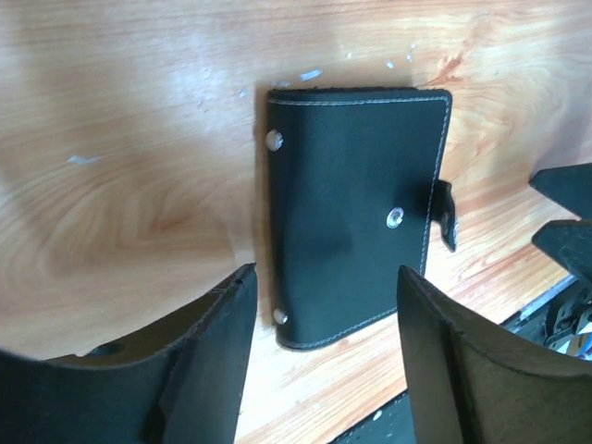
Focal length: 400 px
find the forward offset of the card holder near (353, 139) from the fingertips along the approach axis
1.3 inches

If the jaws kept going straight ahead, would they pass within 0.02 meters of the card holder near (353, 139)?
no

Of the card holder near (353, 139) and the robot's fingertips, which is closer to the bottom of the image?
the robot's fingertips

